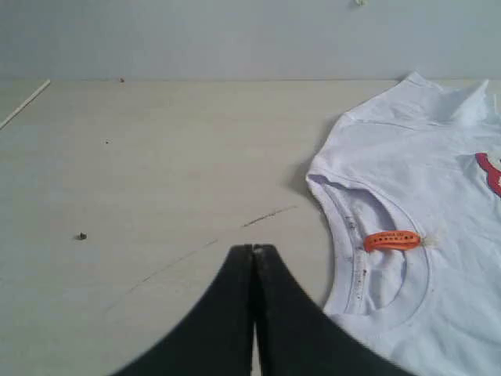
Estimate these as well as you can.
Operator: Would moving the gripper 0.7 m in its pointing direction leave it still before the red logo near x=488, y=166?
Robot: no
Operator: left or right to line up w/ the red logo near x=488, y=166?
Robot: right
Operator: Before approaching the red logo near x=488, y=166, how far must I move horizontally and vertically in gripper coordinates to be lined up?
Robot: 0.270 m to the right, then 0.079 m down
